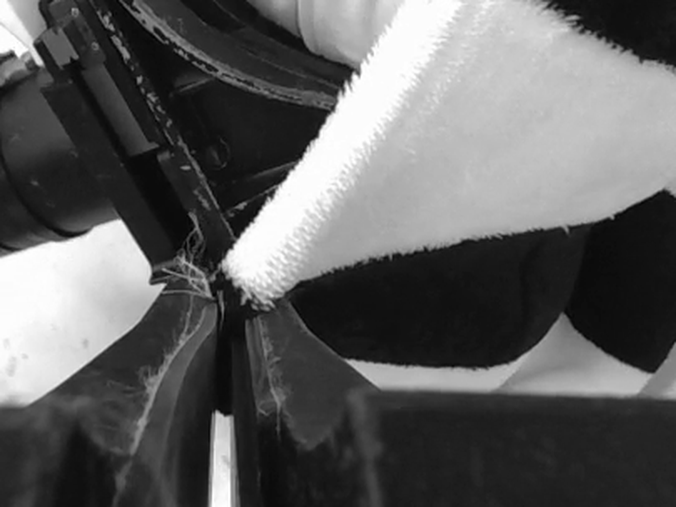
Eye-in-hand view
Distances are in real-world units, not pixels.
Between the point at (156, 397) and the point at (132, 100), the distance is 5 in.
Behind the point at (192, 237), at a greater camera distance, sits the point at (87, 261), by 8 in.
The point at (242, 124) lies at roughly 8 in from the camera.
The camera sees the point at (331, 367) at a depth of 4 in.
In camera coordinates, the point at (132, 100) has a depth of 7 in.
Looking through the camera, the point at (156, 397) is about 3 in away.
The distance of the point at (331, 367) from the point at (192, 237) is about 5 in.
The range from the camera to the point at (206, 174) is 8 in.
